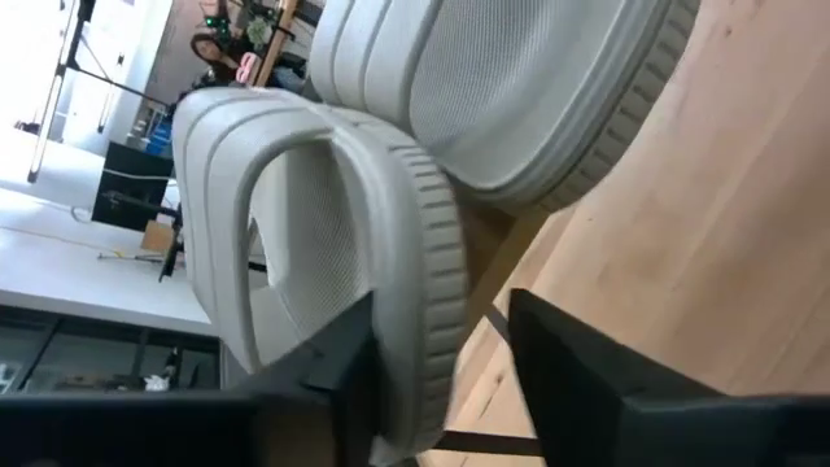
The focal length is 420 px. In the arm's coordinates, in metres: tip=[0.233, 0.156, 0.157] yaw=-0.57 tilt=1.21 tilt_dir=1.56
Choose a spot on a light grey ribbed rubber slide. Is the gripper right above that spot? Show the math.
Light grey ribbed rubber slide: at (381, 221)
Going straight down, the gripper lands at: (746, 393)
Offset right in the picture ≈ 0.024 m, after correcting for the viewing angle (in raw pixels, the point is left of the landing spot)
Offset up in the picture ≈ 0.000 m
Picture right, in the arm's axes = (cos(yaw), sin(yaw)) = (cos(-0.57), sin(-0.57)) = (0.842, -0.540)
Picture up, in the arm's axes = (-sin(yaw), cos(yaw)) = (0.540, 0.842)
Move = offset right * picture right + offset up * picture up = 0.024 * (0.842, -0.540) + 0.000 * (0.540, 0.842) = (0.020, -0.013) m
New position = tip + move = (0.233, 0.156) + (0.020, -0.013) = (0.253, 0.143) m
Distance to move = sqrt(0.020^2 + (-0.013)^2) = 0.024 m
Lined up (within 0.02 m)? 0.024 >= 0.02, so no
